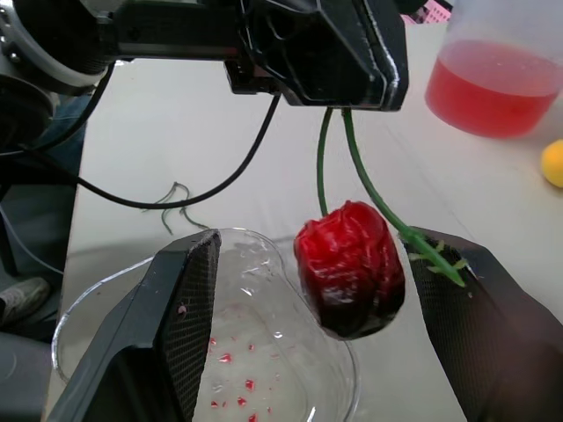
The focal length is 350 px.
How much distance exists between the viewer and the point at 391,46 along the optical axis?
6.4 centimetres

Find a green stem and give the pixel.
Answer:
(355, 153)

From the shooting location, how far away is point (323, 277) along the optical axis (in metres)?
0.077

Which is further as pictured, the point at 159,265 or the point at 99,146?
the point at 99,146

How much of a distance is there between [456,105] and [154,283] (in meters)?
0.498

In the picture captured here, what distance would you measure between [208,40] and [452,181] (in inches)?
14.32

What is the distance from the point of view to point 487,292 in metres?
0.063

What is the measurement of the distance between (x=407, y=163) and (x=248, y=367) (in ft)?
0.976

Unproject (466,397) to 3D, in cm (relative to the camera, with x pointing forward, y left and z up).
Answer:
(7.0, -3.8, -3.8)

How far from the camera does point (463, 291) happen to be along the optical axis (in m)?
0.069

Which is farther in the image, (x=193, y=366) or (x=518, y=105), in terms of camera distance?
(x=518, y=105)

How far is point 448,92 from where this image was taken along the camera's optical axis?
1.529 feet

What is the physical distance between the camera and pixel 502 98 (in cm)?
42.6

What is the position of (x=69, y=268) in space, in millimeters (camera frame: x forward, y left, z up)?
(312, 193, -52)

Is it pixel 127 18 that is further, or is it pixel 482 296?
pixel 127 18

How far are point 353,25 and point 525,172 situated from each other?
17.93 inches

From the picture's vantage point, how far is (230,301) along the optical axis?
29.2cm

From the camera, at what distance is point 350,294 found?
0.074 m
